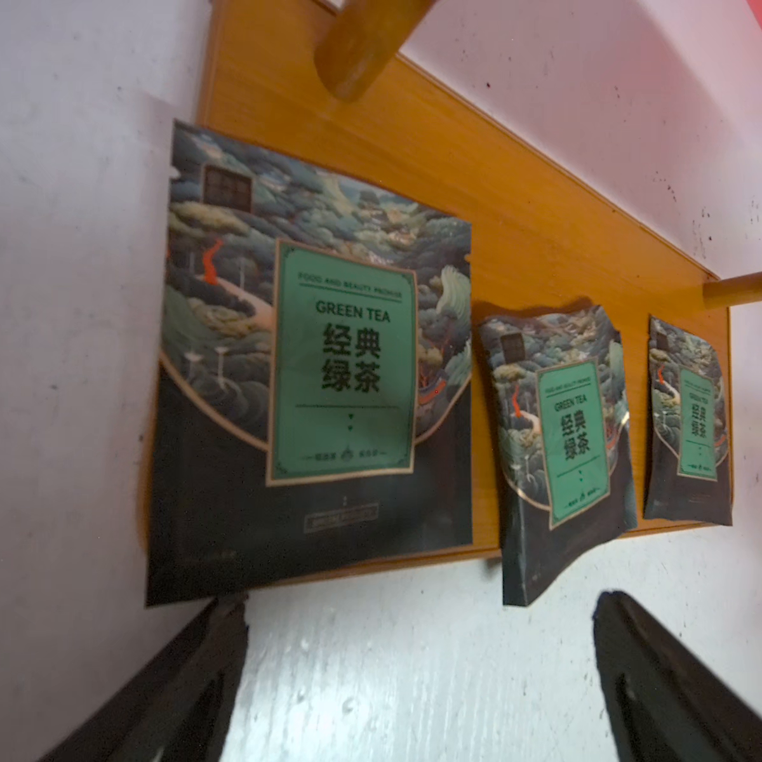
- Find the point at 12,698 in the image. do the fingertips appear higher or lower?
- higher
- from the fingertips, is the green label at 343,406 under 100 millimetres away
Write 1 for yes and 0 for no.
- 1
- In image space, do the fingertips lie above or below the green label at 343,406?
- below
